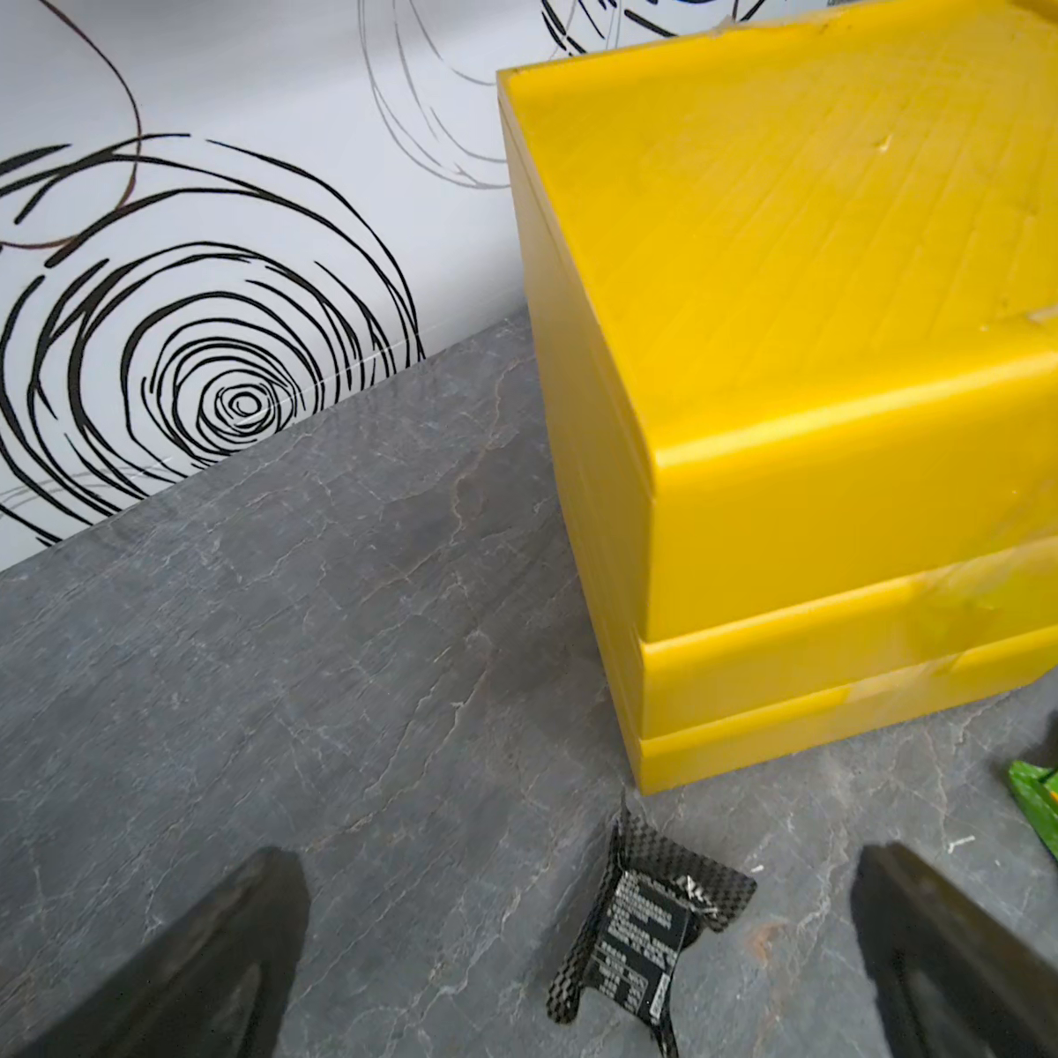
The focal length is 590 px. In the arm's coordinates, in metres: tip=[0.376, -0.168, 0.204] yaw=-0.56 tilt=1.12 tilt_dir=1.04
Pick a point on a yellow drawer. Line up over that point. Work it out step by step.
Yellow drawer: at (926, 301)
Going straight down, the gripper lands at: (610, 956)
Error right in the picture ≈ 0.077 m
Error up in the picture ≈ 0.094 m
Picture right, in the arm's axes = (cos(yaw), sin(yaw)) = (cos(-0.56), sin(-0.56)) = (0.847, -0.531)
Picture up, in the arm's axes = (-sin(yaw), cos(yaw)) = (0.531, 0.847)
Move = error right × picture right + error up × picture up = 0.077 × (0.847, -0.531) + 0.094 × (0.531, 0.847) = (0.115, 0.039) m
Target = tip + move = (0.376, -0.168) + (0.115, 0.039) = (0.491, -0.129) m
Length of the move = √(0.115² + 0.039²) = 0.121 m
Already lined up (within 0.02 m)? 0.121 ≥ 0.02, so no
